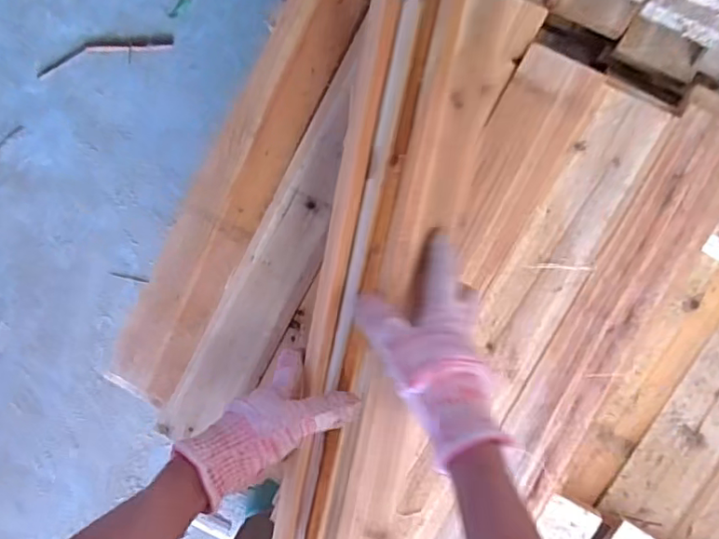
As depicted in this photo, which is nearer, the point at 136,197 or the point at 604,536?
the point at 604,536

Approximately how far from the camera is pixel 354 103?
49.5 centimetres

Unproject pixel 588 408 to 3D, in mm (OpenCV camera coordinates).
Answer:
(202, 128, 548)

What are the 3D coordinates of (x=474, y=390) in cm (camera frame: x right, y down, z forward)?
(7.9, 8.8, 42.1)

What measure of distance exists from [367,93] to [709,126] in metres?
0.298

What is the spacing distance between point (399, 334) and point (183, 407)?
0.776 feet

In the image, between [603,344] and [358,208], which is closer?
[358,208]

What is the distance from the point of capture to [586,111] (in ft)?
1.820

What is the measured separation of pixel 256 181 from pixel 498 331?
0.267 metres

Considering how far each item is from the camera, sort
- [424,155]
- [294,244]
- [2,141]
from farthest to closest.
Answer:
1. [2,141]
2. [294,244]
3. [424,155]

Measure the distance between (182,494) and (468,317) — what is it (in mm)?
258

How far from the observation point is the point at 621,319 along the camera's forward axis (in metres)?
0.551

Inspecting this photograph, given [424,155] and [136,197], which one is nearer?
[424,155]

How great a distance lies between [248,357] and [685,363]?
0.428 metres

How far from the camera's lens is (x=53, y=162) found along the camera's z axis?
1.467 meters

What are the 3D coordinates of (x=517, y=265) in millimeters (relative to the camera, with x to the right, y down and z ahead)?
(138, -1, 551)

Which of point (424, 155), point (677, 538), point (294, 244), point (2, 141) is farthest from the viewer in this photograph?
point (2, 141)

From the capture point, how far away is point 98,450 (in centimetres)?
150.1

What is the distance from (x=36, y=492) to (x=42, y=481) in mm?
40

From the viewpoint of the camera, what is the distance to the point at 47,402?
1467 millimetres

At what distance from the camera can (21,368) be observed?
1463 mm

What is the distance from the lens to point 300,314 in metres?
0.545

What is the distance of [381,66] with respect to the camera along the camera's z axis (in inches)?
19.55
